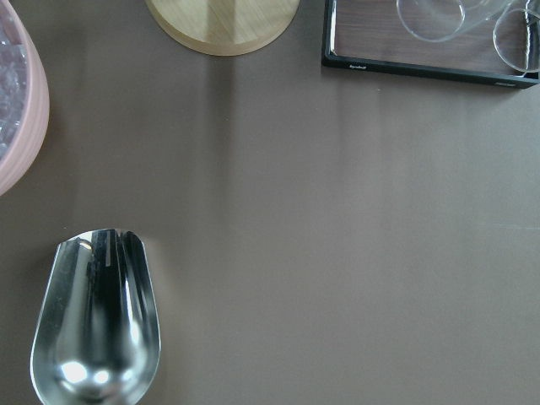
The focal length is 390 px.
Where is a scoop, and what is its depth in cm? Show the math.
Position in the image: (94, 324)
Edges: (38, 316), (157, 316)
Apparent size = 157 - 38 = 119 px
True size ≈ 8.9 cm
Depth = focal length * true size / apparent size = 390 * 8.9 / 119 = 29.2 cm
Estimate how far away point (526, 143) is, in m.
0.376
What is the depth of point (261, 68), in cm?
36.2
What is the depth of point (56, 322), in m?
0.301
